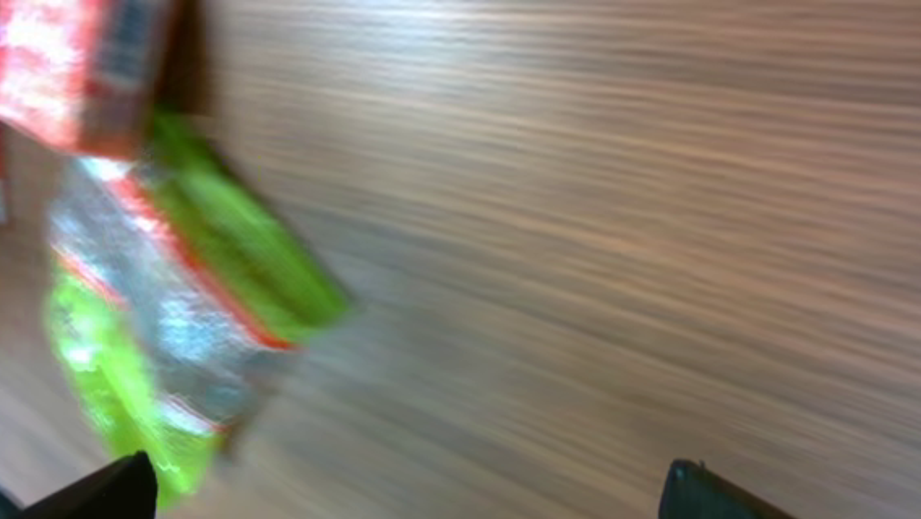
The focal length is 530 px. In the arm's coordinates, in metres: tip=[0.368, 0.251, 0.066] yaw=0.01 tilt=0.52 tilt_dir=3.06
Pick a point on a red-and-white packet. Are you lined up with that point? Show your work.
Red-and-white packet: at (77, 47)
Where the gripper would land: (536, 326)
Error right in the image ≈ -0.145 m
Error up in the image ≈ 0.077 m
Image right, in the arm's axes = (cos(yaw), sin(yaw)) = (cos(0.01), sin(0.01)) = (1.000, 0.010)
Image up, in the arm's axes = (-sin(yaw), cos(yaw)) = (-0.010, 1.000)
Move = error right × image right + error up × image up = -0.145 × (1.000, 0.010) + 0.077 × (-0.010, 1.000) = (-0.146, 0.076) m
Goal = tip + move = (0.368, 0.251) + (-0.146, 0.076) = (0.222, 0.327) m
Length of the move = √((-0.146)² + 0.076²) = 0.165 m
Lined up (within 0.02 m)? 0.165 ≥ 0.02, so no
